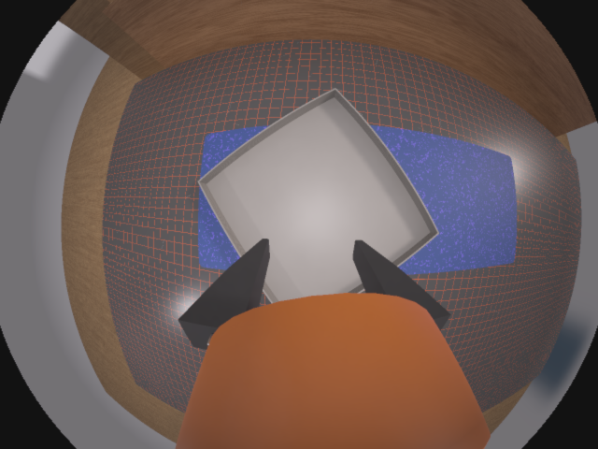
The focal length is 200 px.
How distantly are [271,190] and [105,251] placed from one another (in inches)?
20.23

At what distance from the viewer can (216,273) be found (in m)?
0.309

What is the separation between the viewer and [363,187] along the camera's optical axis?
278 mm

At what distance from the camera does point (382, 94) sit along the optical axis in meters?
0.275

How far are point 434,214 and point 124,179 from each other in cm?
65.6

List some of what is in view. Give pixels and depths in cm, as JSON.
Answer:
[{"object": "tray", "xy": [317, 199], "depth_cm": 28.6}]

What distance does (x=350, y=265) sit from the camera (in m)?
0.281

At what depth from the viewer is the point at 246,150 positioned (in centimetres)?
29.0

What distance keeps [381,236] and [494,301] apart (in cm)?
33.8

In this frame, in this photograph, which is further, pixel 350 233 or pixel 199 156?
pixel 199 156

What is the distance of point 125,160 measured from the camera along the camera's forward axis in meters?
0.337

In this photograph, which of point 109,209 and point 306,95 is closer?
point 306,95

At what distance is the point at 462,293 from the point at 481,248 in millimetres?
92

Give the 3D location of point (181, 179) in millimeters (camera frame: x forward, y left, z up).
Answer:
(315, 219, 85)

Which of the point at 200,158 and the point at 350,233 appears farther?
the point at 200,158

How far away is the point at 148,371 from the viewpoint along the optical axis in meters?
0.345

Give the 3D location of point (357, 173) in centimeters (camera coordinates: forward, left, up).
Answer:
(27.9, -8.7, 7.6)

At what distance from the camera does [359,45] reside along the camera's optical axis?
27.6 cm
